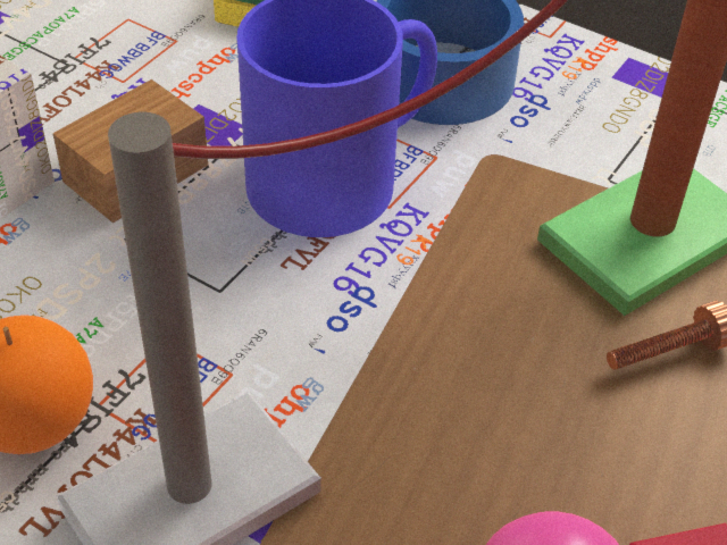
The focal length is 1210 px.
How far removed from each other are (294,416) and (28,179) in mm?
216

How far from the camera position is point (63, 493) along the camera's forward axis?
53.6cm

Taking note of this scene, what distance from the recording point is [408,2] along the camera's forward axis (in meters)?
0.76

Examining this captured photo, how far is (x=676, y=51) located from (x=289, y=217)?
0.728ft

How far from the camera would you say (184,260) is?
43.1 cm

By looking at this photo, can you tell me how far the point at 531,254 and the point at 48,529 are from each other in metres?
0.29

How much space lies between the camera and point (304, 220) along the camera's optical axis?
0.66 m

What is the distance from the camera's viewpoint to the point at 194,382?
47.8cm

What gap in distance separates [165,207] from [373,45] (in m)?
0.29

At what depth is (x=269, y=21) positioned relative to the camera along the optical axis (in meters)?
0.65

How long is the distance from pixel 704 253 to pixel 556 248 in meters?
0.08

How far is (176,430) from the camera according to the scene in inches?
19.42

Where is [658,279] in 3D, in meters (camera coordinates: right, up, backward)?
(0.155, -0.004, -0.635)

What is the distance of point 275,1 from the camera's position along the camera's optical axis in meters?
0.64

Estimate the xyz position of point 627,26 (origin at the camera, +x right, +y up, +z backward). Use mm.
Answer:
(230, 215, -1054)

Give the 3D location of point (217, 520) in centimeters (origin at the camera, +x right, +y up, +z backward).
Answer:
(-6.4, -10.9, -52.8)

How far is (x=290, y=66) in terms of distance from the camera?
681 millimetres
